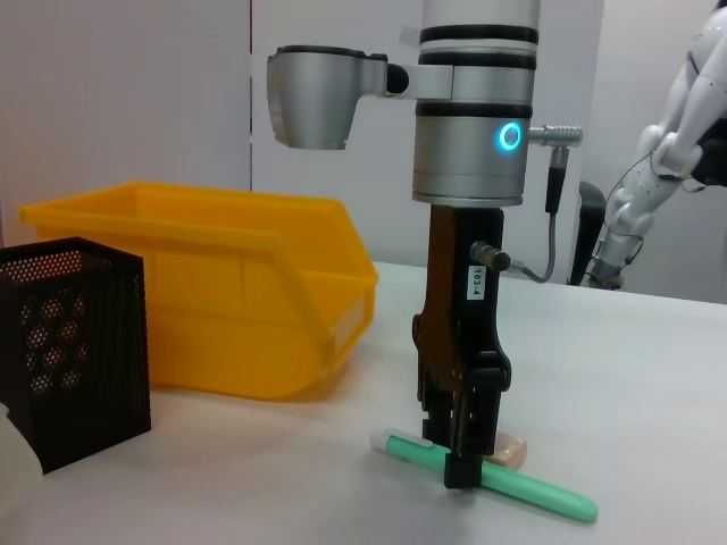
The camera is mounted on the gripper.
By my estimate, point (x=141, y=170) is 66.3 centimeters from the camera.
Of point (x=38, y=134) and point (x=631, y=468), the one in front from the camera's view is point (x=631, y=468).
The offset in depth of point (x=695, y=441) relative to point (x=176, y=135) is -26.5 centimeters.
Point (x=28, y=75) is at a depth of 51.7 centimeters.
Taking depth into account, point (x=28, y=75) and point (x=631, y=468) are 49.2 centimeters apart.
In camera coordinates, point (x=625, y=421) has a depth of 46.6 centimeters.
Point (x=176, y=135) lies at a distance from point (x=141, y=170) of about 6.8 centimeters.
